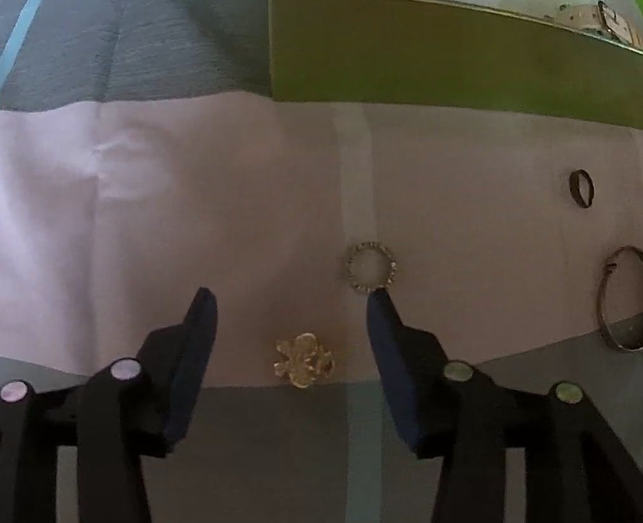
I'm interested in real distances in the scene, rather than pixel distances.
Compute the norm of the vector from pixel (x=21, y=224) to pixel (x=30, y=136). Round it. 5 cm
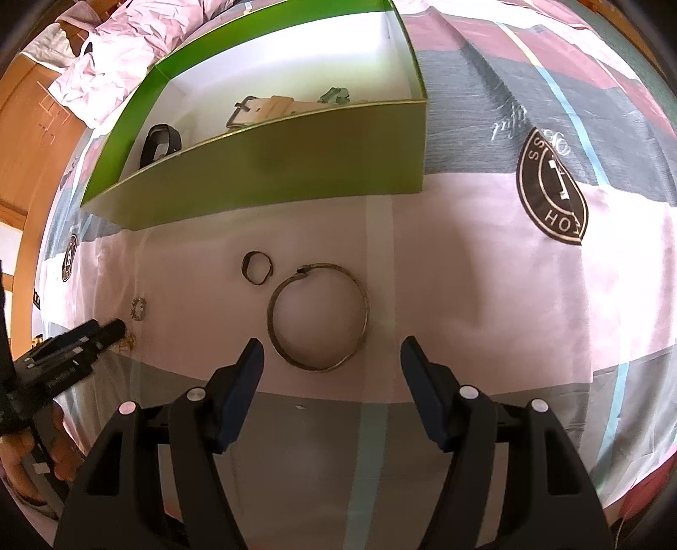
Compute the norm of the vector from pixel (x=390, y=163) to pixel (x=525, y=227). Round it. 9 cm
